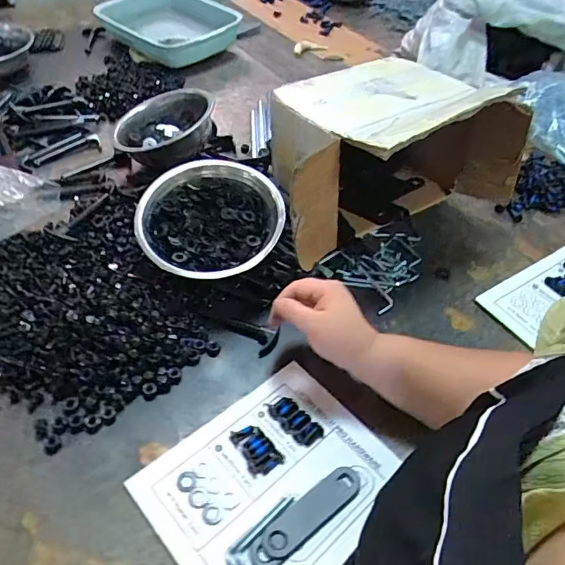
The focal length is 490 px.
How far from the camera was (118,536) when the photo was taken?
45.6 cm

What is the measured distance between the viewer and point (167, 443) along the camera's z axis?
52.0 cm

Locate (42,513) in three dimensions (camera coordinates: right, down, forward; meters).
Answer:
(-0.227, 0.218, 0.465)

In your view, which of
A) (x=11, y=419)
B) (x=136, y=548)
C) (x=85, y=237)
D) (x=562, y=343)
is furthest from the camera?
(x=85, y=237)

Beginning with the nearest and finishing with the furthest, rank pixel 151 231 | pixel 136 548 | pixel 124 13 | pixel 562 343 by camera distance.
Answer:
pixel 562 343 → pixel 136 548 → pixel 151 231 → pixel 124 13

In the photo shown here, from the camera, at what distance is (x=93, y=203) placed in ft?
2.48

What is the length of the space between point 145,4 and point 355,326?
1126 mm

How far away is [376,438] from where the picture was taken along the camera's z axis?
0.53 m

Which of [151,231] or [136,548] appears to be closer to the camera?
[136,548]

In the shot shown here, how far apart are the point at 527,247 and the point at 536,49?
55.3 cm

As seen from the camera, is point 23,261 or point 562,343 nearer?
point 562,343

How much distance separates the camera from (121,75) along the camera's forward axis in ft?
3.43

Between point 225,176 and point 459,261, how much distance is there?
360 mm

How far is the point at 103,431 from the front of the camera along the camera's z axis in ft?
1.72

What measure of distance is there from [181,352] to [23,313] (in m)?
0.19

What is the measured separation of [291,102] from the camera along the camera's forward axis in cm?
69.2

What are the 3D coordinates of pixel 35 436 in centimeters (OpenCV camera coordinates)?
(-25.6, 16.0, 51.2)

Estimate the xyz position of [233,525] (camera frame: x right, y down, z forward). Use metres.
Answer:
(-0.046, 0.230, 0.466)

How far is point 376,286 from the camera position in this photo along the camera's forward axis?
68.1 cm

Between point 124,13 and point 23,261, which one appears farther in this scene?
point 124,13

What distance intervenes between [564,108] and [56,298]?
94.0cm

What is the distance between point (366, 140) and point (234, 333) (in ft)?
0.93

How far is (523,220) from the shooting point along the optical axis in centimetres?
78.5
